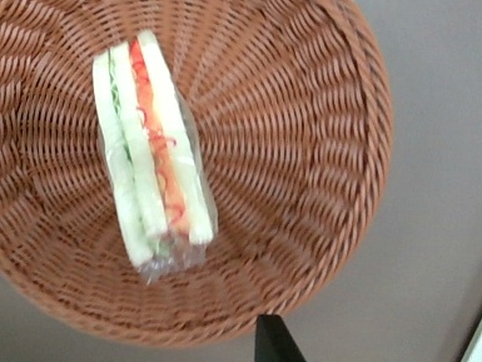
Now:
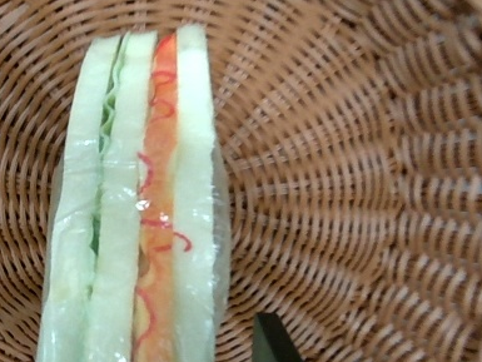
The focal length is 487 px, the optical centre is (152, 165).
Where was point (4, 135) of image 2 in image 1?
[61, 131]
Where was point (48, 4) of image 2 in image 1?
[61, 47]
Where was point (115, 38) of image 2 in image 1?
[106, 53]
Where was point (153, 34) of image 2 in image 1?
[125, 43]
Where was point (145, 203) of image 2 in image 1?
[147, 130]
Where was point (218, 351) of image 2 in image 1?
[232, 221]
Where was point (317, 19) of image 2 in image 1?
[218, 1]
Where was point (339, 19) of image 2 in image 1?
out of view
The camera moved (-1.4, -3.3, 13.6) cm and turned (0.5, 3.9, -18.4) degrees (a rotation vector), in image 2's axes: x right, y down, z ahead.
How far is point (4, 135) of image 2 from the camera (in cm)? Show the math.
In image 1: (61, 131)
Lens distortion: small
With the camera's turn undone = (61, 131) rotated by (-0.5, -3.9, 18.4) degrees = (42, 102)
Disparity in x = 42 - 4 = 38 px
Pixels from centre = 42 - 152 = -110 px
Depth = (focal length * move right - pixels from centre * move ahead) / disparity = (487 * (-1.4) - (-110) * 13.6) / 38 = (-681.8 - (-1496)) / 38 = 814.2 / 38 = 21.4 cm
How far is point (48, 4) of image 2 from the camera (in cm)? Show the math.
In image 1: (61, 47)
Lens distortion: small
With the camera's turn undone = (61, 47) rotated by (-0.5, -3.9, 18.4) degrees = (69, 22)
Disparity in x = 69 - 48 = 21 px
Pixels from centre = 69 - 152 = -83 px
Depth = (focal length * move right - pixels from centre * move ahead) / disparity = (487 * (-1.4) - (-83) * 13.6) / 21 = (-681.8 - (-1128.8)) / 21 = 447 / 21 = 21.3 cm
